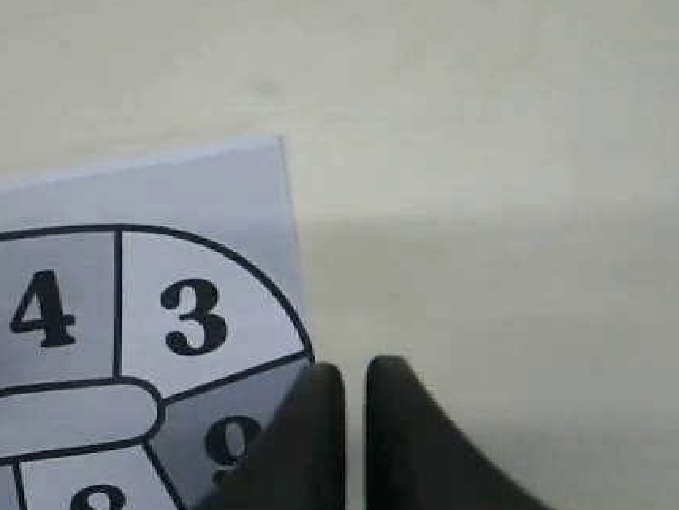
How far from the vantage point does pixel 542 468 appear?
23.4 cm

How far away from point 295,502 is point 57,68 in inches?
7.38

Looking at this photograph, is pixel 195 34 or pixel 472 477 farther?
pixel 195 34

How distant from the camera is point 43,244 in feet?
0.76

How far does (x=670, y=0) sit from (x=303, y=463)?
195 millimetres

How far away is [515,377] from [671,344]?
46 millimetres

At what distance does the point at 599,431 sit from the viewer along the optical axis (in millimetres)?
233

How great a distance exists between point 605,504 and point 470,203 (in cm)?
9.7

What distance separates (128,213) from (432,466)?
6.55 inches

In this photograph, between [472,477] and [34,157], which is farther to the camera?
[34,157]

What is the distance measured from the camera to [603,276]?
0.23 metres

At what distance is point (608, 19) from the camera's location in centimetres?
22.4

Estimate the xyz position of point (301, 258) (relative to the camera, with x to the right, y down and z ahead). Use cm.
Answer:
(-1.1, 0.1, 23.0)

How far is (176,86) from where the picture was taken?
0.23 m

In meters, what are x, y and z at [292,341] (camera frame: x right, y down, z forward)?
(-0.014, 0.026, 0.232)

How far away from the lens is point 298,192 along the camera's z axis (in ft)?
0.75

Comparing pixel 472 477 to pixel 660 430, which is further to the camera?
pixel 660 430

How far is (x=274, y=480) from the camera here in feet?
0.27

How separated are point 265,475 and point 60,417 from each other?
0.17 metres

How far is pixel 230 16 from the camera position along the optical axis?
225 millimetres

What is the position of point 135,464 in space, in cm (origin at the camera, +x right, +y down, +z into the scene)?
(-6.1, 6.3, 23.6)
